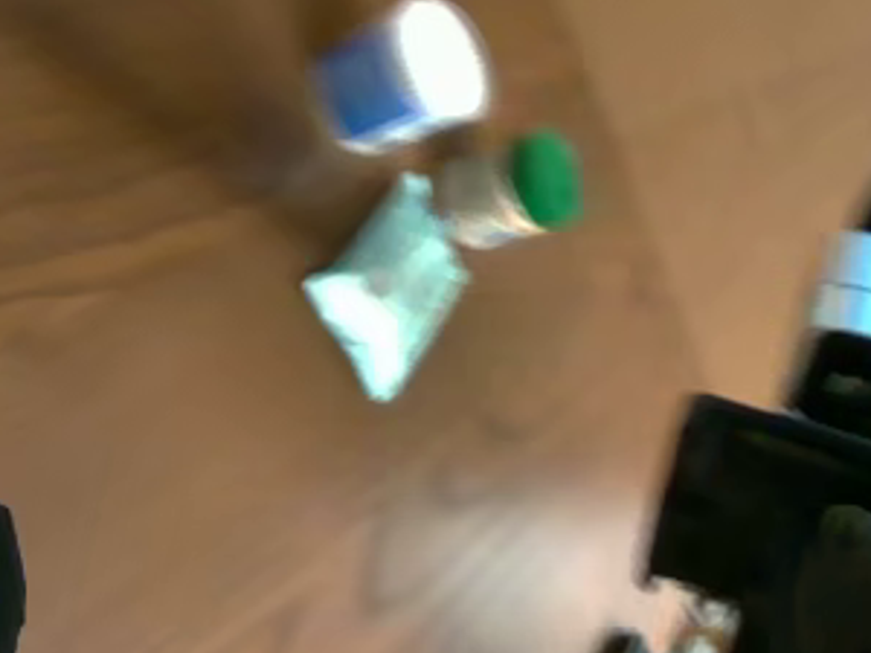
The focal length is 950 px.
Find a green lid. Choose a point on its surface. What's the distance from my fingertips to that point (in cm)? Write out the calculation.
Where the fingertips would meet: pixel (395, 554), depth ~ 9.5 cm
Green lid: pixel (550, 187), depth ~ 63.2 cm
Forward = object depth - fingertip depth = 63.2 - 9.5 = 53.7 cm
Right of the fingertips ~ 9.8 cm
Down from the fingertips ~ -5.6 cm
Straight-line distance = sqrt(forward**2 + right**2 + down**2) = sqrt(53.7**2 + 9.8**2 + (-5.6)**2) = 54.9 cm
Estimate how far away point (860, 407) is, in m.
0.195
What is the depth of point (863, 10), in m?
0.812
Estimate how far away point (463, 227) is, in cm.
65.8
